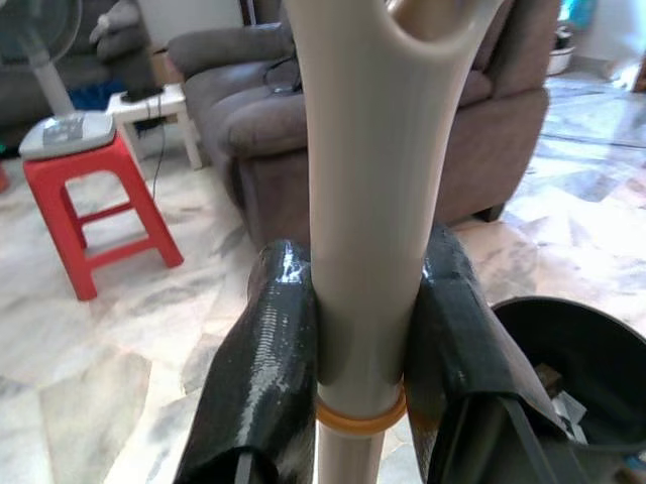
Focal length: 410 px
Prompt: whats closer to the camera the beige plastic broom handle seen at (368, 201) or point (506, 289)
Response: the beige plastic broom handle seen at (368, 201)

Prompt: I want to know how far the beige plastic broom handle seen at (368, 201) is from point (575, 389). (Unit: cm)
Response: 85 centimetres

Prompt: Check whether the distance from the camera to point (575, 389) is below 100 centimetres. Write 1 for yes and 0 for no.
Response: 1

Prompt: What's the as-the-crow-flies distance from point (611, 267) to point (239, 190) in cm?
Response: 103 centimetres

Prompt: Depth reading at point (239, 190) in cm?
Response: 103 centimetres

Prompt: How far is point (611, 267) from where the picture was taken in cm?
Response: 113 centimetres

